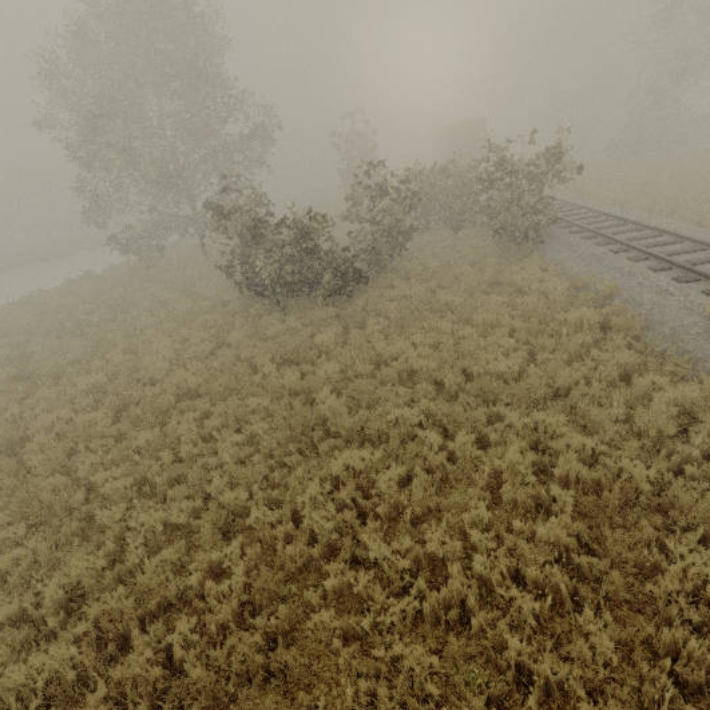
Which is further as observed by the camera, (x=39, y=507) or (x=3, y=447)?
(x=3, y=447)

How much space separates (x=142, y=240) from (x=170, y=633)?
23.4m

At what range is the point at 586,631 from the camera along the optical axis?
4190 mm

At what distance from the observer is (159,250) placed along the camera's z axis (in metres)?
25.4

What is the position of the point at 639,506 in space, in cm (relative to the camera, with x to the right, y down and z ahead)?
(379, 198, 569)

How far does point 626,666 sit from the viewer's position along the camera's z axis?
421cm

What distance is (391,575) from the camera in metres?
5.30

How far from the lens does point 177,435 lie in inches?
357

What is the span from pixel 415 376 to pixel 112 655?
21.1 ft

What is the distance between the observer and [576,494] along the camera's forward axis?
6.03m

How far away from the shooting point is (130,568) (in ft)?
20.5

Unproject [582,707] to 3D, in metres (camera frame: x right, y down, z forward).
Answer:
(1.97, 3.03, 3.83)

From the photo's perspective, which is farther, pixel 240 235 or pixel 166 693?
pixel 240 235

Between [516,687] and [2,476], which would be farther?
[2,476]

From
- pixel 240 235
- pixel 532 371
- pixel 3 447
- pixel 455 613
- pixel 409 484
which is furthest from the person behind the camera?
pixel 240 235

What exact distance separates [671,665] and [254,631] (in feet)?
13.7

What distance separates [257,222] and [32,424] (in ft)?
25.8

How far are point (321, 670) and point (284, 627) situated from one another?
2.06ft

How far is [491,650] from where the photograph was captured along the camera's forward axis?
14.2 feet

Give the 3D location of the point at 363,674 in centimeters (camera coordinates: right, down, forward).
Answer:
(10, 329, 464)

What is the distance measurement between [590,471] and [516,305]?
628 centimetres

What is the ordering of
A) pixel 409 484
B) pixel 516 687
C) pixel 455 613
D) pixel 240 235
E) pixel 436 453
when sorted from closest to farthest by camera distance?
pixel 516 687
pixel 455 613
pixel 409 484
pixel 436 453
pixel 240 235
